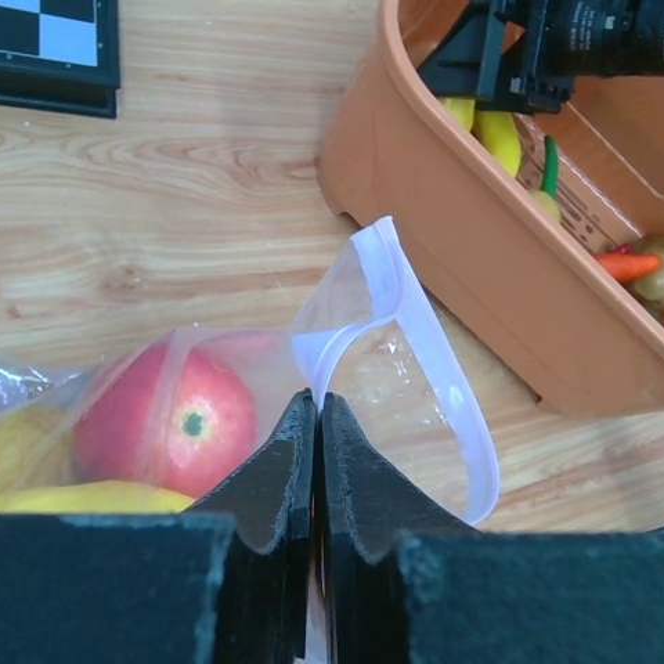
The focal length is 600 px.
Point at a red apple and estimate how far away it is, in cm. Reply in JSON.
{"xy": [165, 432], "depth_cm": 23.4}
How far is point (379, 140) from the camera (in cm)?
38.9
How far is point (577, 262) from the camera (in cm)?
34.7
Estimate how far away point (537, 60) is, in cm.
40.1
